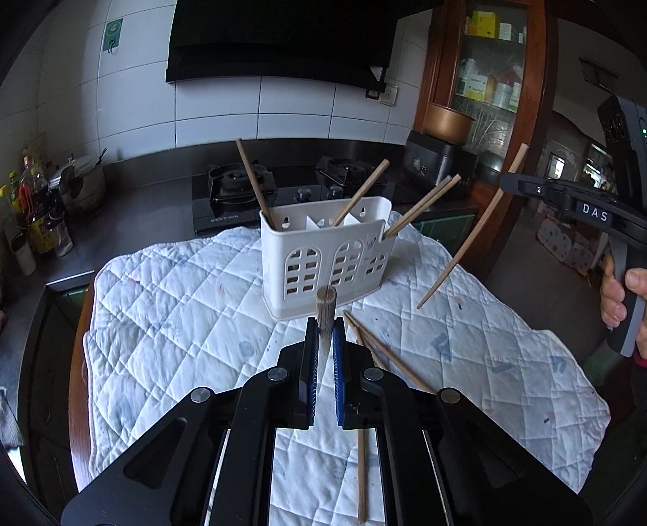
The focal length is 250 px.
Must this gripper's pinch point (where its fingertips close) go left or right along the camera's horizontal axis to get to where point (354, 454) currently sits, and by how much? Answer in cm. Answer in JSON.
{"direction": "right", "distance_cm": 2.9}

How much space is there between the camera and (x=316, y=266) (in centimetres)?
30.5

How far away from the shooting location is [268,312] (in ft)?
1.139

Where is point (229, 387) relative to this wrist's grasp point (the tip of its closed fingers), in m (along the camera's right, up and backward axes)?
(-0.112, -0.110, -0.116)

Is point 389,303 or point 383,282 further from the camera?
point 383,282

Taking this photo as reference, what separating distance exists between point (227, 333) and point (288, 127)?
2.957 feet

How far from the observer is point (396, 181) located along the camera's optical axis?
100.4 cm

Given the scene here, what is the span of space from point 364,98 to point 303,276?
3.436 feet

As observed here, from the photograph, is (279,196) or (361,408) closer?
(361,408)

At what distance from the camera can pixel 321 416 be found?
23.5 centimetres

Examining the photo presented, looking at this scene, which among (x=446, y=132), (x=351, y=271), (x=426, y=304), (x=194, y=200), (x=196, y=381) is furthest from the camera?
(x=446, y=132)

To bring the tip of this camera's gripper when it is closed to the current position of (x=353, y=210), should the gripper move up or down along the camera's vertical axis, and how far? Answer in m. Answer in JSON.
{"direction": "up", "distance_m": 0.111}

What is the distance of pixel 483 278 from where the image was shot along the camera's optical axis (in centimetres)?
121.6

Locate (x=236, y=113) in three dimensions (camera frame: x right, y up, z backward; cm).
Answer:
(-34.3, 56.9, -78.8)

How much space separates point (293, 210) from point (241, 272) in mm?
162

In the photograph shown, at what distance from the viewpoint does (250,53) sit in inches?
23.98

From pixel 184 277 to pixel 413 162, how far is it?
958mm

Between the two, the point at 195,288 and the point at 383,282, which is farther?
the point at 383,282

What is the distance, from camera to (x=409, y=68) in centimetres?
94.8

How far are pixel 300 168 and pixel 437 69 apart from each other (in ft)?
3.074

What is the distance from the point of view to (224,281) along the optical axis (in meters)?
0.382

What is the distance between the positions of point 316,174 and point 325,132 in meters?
0.257

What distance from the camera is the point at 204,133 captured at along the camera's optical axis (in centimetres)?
77.4

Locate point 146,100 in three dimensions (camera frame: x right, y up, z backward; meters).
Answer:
(-0.642, 0.576, -0.574)

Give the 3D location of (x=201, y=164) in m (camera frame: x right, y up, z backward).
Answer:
(-0.480, 0.372, -0.819)

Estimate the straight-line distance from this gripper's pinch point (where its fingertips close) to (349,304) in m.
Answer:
0.256

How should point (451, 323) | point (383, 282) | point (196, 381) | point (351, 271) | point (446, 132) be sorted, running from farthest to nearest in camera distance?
point (446, 132) → point (383, 282) → point (451, 323) → point (351, 271) → point (196, 381)
